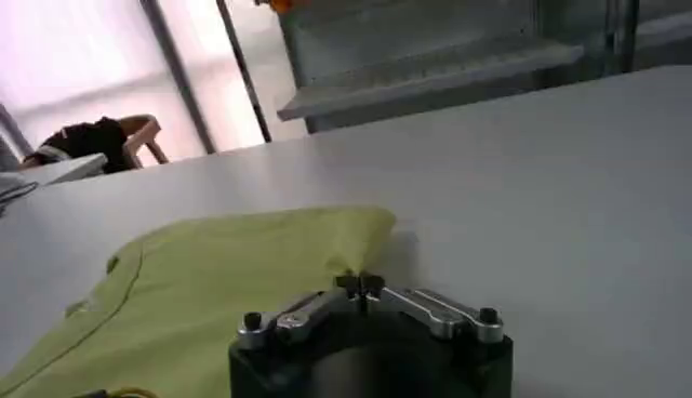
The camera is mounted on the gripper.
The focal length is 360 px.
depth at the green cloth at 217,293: 27.9 centimeters.
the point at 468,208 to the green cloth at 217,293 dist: 21.9 centimeters.
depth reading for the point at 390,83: 110.4 centimeters.
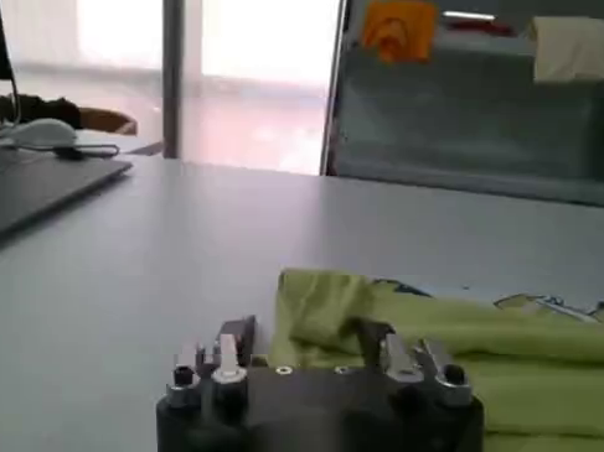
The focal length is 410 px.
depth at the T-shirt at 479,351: 22.7 centimeters.
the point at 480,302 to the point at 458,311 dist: 4.5 centimeters.
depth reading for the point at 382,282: 29.1 centimeters.
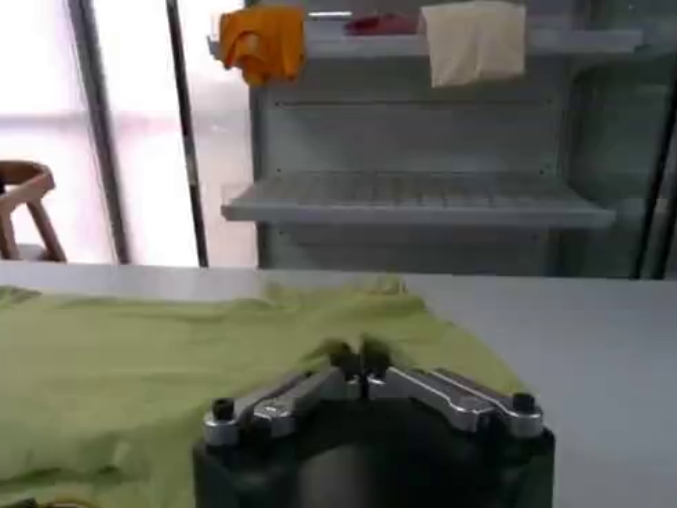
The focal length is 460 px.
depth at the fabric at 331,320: 43.0 centimeters.
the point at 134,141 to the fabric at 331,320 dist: 158.7 centimeters.
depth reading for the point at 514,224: 102.0 centimeters.
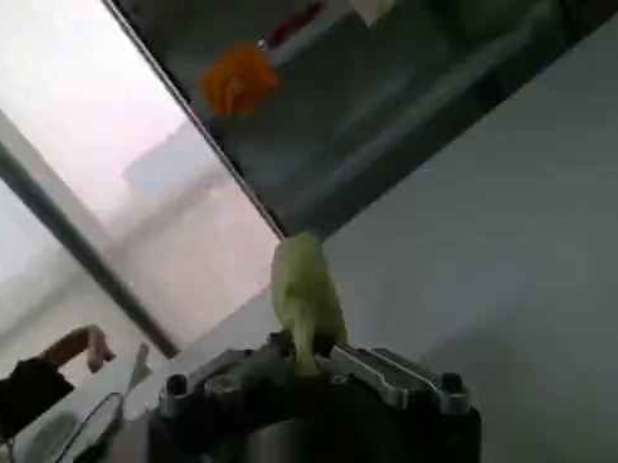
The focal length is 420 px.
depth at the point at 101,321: 170.6 centimeters.
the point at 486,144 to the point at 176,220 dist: 134.5 centimeters.
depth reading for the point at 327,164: 131.0 centimeters.
